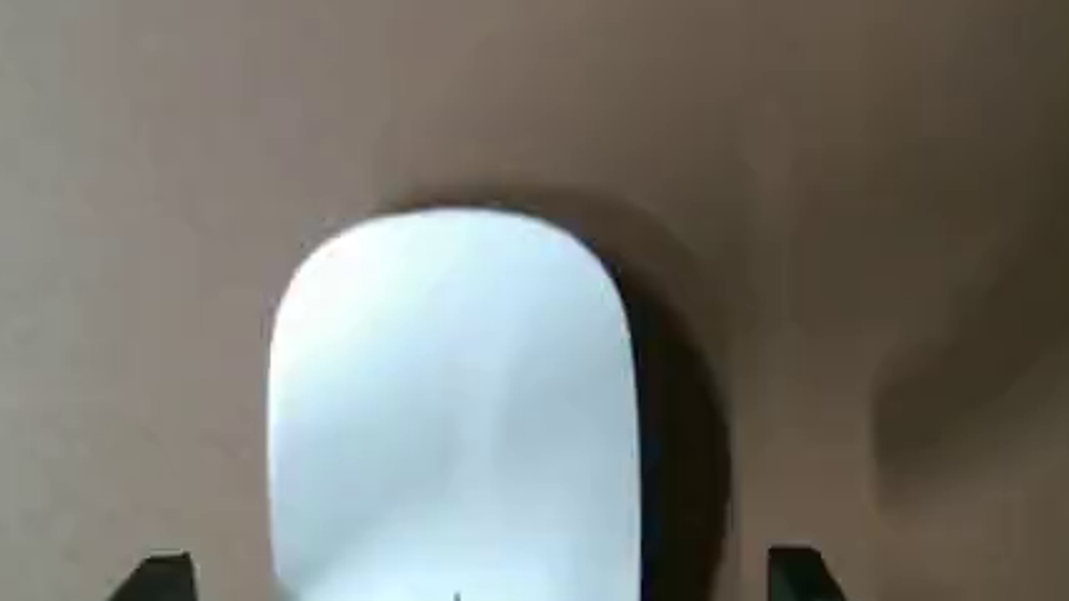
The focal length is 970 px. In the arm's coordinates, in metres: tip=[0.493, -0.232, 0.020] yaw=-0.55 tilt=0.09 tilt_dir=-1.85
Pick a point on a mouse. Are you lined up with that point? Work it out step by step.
Mouse: pixel (454, 497)
Spot straight below the gripper: (490, 561)
Gap right in the picture ≈ -0.006 m
Gap up in the picture ≈ 0.013 m
Picture right, in the arm's axes = (cos(yaw), sin(yaw)) = (cos(-0.55), sin(-0.55)) = (0.853, -0.523)
Picture up, in the arm's axes = (-sin(yaw), cos(yaw)) = (0.523, 0.853)
Move = gap right · picture right + gap up · picture up = -0.006 · (0.853, -0.523) + 0.013 · (0.523, 0.853) = (0.002, 0.014) m
Target = tip + move = (0.493, -0.232) + (0.002, 0.014) = (0.495, -0.218) m
Distance to move = √(0.002² + 0.014²) = 0.014 m
Lined up (within 0.02 m)? 0.014 < 0.02, so yes
